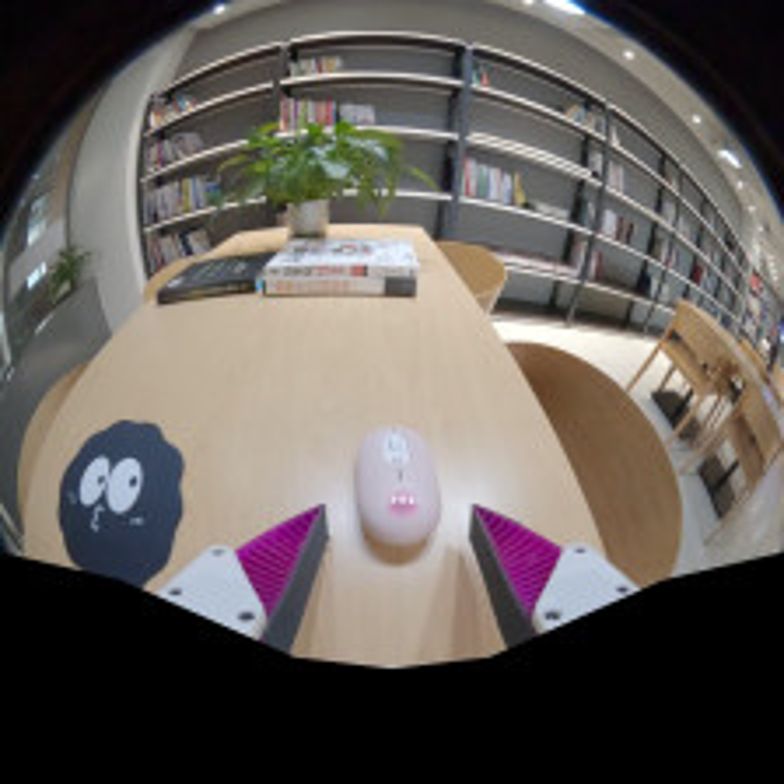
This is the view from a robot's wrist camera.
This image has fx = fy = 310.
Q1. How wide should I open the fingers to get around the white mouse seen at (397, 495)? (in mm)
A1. Approximately 53 mm.

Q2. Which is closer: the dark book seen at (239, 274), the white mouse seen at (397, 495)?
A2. The white mouse.

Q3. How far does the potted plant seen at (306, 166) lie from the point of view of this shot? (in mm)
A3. Approximately 471 mm.

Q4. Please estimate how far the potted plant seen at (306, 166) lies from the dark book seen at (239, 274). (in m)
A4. Approximately 0.260 m.

